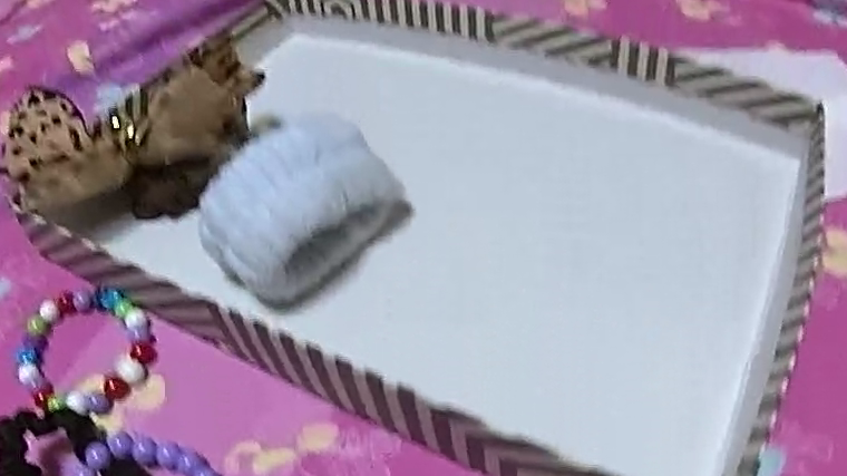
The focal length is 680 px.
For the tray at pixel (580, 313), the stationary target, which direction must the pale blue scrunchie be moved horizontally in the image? right
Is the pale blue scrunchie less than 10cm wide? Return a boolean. true
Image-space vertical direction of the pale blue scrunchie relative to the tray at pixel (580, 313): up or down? up
